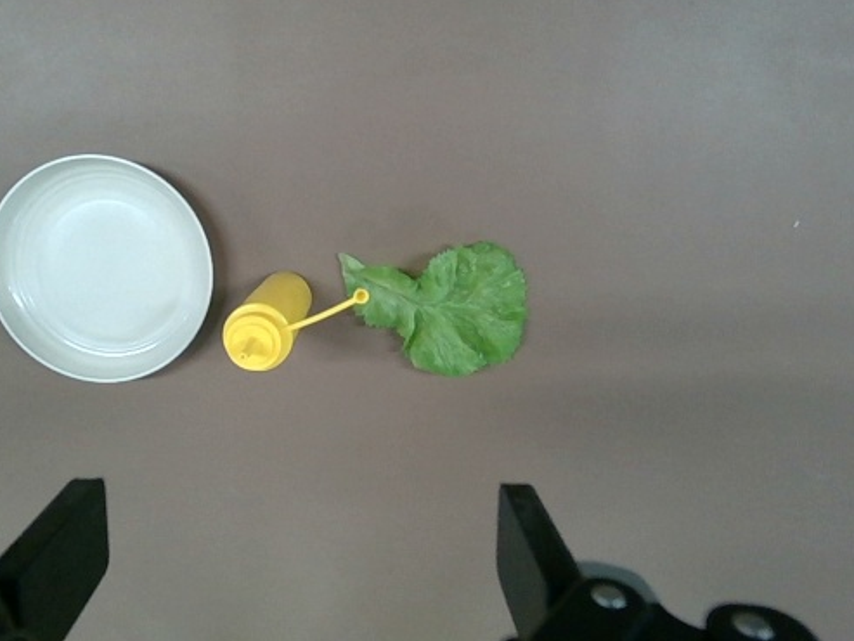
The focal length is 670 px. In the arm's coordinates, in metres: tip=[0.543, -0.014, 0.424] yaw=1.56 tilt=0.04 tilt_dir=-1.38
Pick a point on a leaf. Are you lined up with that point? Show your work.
Leaf: at (458, 314)
Where the gripper would land: (357, 264)
Gap right in the image ≈ 0.085 m
Gap up in the image ≈ -0.042 m
Image right, in the arm's axes = (cos(yaw), sin(yaw)) = (cos(1.56), sin(1.56)) = (0.011, 1.000)
Image up, in the arm's axes = (-sin(yaw), cos(yaw)) = (-1.000, 0.011)
Move = gap right × image right + gap up × image up = 0.085 × (0.011, 1.000) + (-0.042) × (-1.000, 0.011) = (0.043, 0.085) m
Goal = tip + move = (0.543, -0.014) + (0.043, 0.085) = (0.586, 0.071) m
Distance to move = √(0.043² + 0.085²) = 0.095 m
Lined up (within 0.02 m)? 0.095 ≥ 0.02, so no
